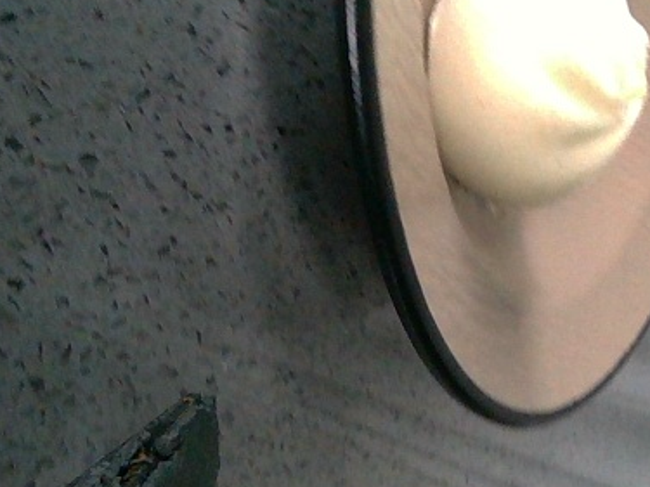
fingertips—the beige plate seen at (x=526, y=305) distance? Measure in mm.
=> 79 millimetres.
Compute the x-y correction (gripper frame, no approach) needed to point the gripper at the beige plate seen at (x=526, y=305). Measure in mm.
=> 17 millimetres right and 28 millimetres down.
